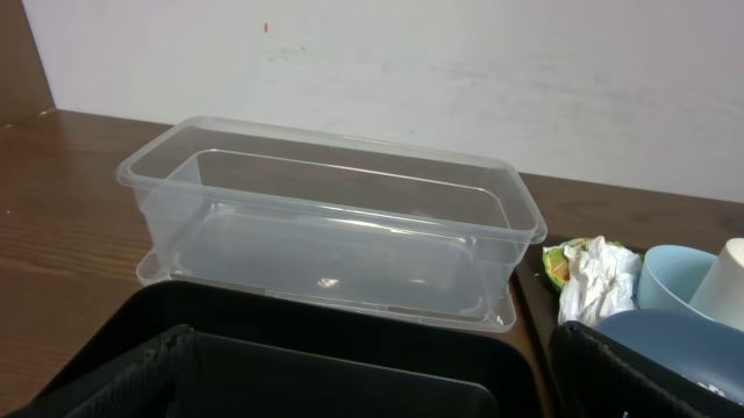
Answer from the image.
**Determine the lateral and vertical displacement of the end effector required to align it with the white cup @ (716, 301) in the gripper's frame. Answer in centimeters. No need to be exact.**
Right: 28 centimeters, then down: 13 centimeters.

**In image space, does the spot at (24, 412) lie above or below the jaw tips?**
Below.

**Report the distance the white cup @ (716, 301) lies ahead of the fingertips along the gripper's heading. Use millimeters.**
169 millimeters.

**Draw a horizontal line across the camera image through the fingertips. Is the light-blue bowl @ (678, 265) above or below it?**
Above.

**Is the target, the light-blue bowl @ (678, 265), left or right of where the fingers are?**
Right.

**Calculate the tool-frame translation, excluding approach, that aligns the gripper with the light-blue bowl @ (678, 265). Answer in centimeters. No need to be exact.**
Right: 31 centimeters, then down: 14 centimeters.

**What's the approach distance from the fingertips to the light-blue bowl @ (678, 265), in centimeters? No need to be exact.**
25 centimeters.

